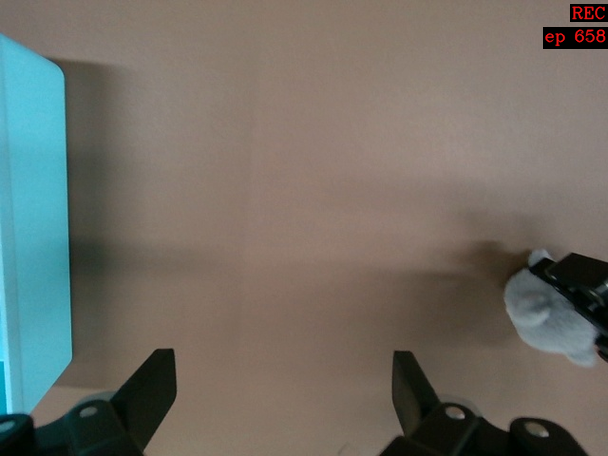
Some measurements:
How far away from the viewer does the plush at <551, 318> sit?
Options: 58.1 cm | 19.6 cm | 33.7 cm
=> 33.7 cm
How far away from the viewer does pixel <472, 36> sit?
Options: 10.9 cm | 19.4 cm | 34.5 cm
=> 34.5 cm
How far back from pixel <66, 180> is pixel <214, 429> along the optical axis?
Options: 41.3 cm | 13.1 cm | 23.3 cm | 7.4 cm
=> 7.4 cm
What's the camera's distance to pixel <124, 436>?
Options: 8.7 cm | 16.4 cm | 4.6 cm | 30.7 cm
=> 8.7 cm
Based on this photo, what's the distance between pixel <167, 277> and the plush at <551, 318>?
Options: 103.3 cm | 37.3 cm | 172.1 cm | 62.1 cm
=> 37.3 cm
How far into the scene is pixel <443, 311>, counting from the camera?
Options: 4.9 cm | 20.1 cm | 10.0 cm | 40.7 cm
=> 40.7 cm
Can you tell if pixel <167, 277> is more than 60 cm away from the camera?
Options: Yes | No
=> No
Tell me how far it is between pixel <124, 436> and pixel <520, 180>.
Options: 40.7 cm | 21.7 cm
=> 40.7 cm
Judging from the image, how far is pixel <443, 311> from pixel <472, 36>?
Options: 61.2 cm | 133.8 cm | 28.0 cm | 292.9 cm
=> 28.0 cm
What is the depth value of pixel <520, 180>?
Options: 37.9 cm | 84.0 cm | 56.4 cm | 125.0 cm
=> 37.9 cm
